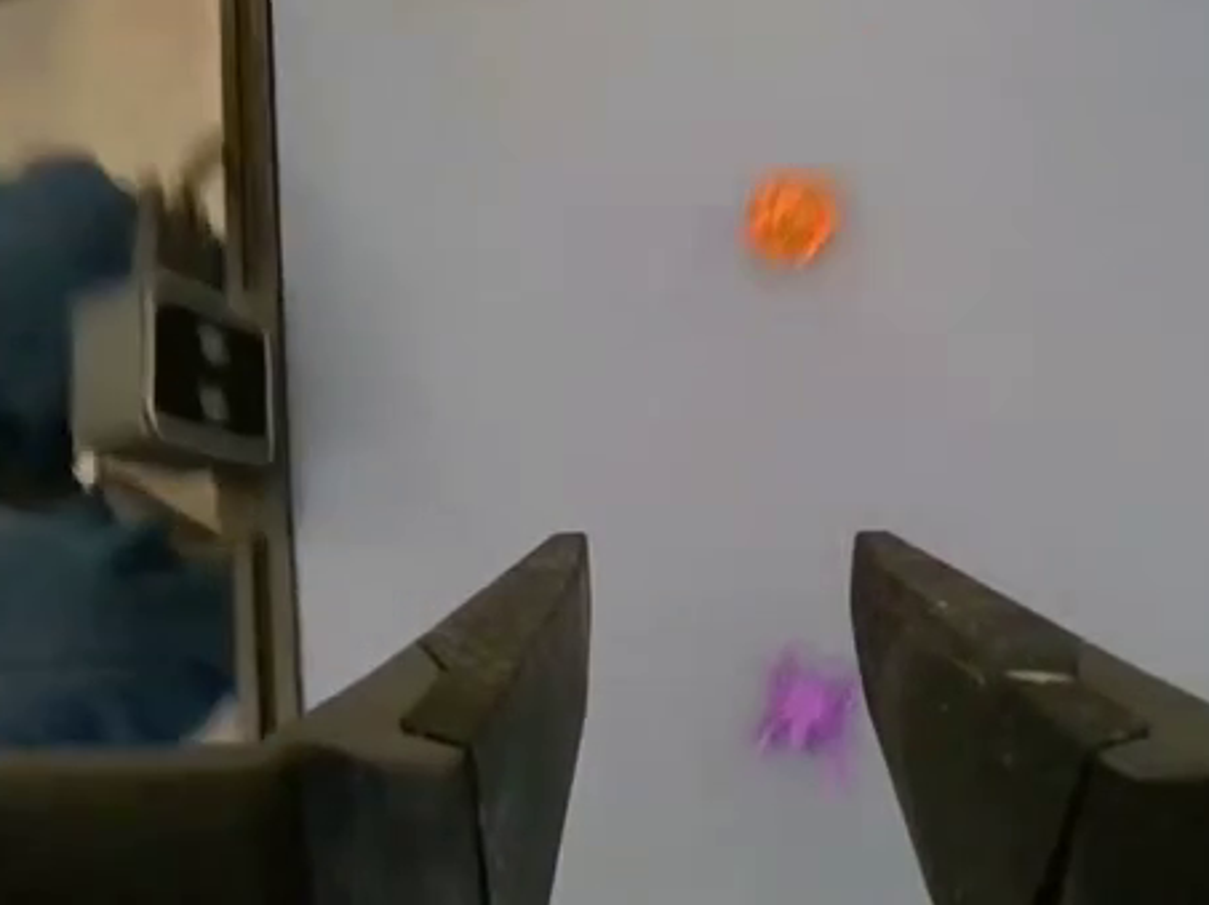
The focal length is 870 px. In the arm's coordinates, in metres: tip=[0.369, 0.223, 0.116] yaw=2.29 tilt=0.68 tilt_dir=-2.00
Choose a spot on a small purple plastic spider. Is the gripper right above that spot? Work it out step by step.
Small purple plastic spider: pixel (812, 695)
Spot straight below the gripper: (835, 613)
Offset right in the image ≈ -0.006 m
Offset up in the image ≈ -0.020 m
Image right, in the arm's axes = (cos(yaw), sin(yaw)) = (cos(2.29), sin(2.29)) = (-0.659, 0.752)
Image up, in the arm's axes = (-sin(yaw), cos(yaw)) = (-0.752, -0.659)
Move = offset right * image right + offset up * image up = -0.006 * (-0.659, 0.752) + (-0.020) * (-0.752, -0.659) = (0.019, 0.009) m
Goal = tip + move = (0.369, 0.223) + (0.019, 0.009) = (0.388, 0.232) m
Distance to move = sqrt(0.019^2 + 0.009^2) = 0.021 m
Lined up (within 0.02 m)? 0.021 >= 0.02, so no
